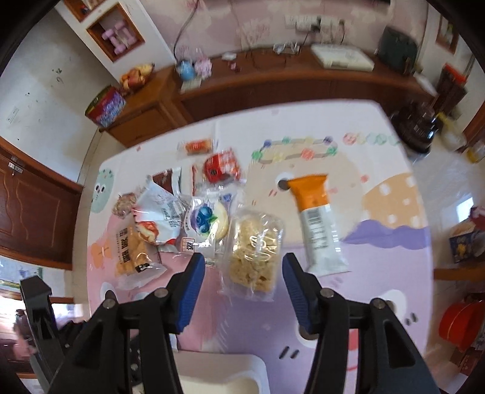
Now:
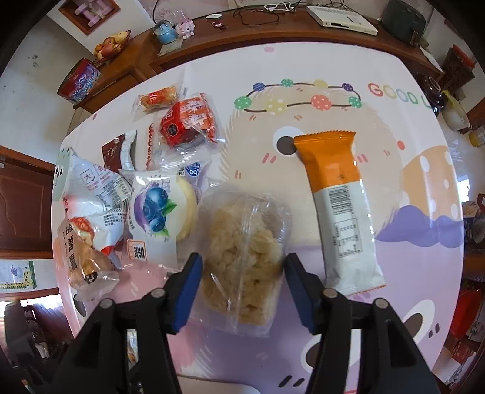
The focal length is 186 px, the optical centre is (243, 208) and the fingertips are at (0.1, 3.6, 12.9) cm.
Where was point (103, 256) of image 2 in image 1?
[155, 251]
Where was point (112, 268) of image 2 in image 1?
[160, 261]
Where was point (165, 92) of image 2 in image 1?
[205, 143]
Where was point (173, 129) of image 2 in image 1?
[214, 172]
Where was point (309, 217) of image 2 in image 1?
[296, 227]
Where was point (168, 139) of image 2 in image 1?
[209, 178]
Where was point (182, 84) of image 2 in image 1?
[215, 137]
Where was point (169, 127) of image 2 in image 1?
[211, 170]
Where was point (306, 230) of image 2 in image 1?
[294, 235]
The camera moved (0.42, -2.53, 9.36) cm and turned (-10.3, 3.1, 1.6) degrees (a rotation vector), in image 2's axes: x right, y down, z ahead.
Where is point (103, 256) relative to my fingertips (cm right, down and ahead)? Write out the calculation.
Match in image 1: (155, 251)
Lens distortion: too large to triangulate
Depth by eye ≈ 14.4 cm
Right of the camera ≈ -14.1 cm
Down from the camera ≈ 4.8 cm
From the fingertips = (right, down, depth) - fingertips = (-14.1, 4.8, 14.4) - (0.1, 3.6, 12.9) = (-14.2, 1.2, 1.5) cm
Between the fingers? no
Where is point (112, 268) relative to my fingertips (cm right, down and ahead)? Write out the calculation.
Match in image 1: (160, 261)
Lens distortion: too large to triangulate
Depth by eye ≈ 14.9 cm
Right of the camera ≈ -13.4 cm
Down from the camera ≈ 6.1 cm
From the fingertips = (right, down, depth) - fingertips = (-13.4, 6.1, 14.9) - (0.1, 3.6, 12.9) = (-13.5, 2.5, 2.0) cm
Between the fingers? no
